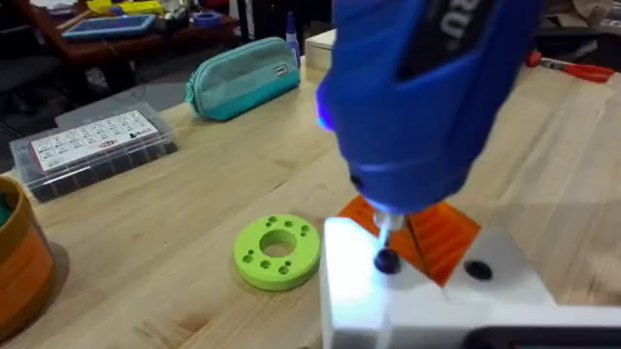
<question>camera to the orange bucket at pixel (19, 267) longer than camera to the point at (154, 39)?</question>
<answer>no</answer>
<question>How far from the camera would you say the teal pouch at pixel (243, 75) is? Answer in a sentence.</question>
<answer>The depth of the teal pouch at pixel (243, 75) is 25 inches.</answer>
<question>Let me check the distance from the orange bucket at pixel (19, 267) to the teal pouch at pixel (243, 75). Answer in a sentence.</question>
<answer>The real-world distance between the orange bucket at pixel (19, 267) and the teal pouch at pixel (243, 75) is approximately 17 inches.</answer>
<question>depth of the point at (68, 277)
Answer in a sentence.</question>
<answer>The range from the camera to the point at (68, 277) is 14 inches.</answer>
